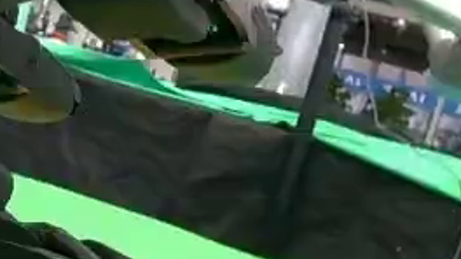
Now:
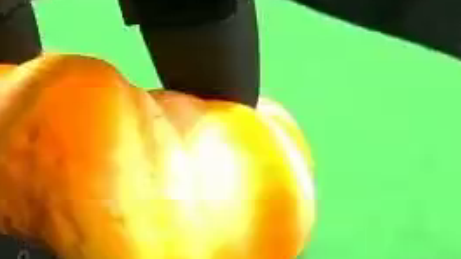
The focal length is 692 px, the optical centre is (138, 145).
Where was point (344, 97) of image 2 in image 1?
out of view
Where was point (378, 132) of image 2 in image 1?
out of view
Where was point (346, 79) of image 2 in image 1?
out of view
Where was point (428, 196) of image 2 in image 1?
out of view
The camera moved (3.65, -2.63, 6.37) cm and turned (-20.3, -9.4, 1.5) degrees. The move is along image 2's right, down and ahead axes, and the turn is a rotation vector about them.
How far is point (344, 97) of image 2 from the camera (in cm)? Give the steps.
Same point in image 1: out of view, so can't triangulate
Estimated depth ≈ 33.7 cm
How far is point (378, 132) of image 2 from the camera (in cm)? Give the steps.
Same point in image 1: out of view, so can't triangulate
Estimated depth ≈ 30.4 cm
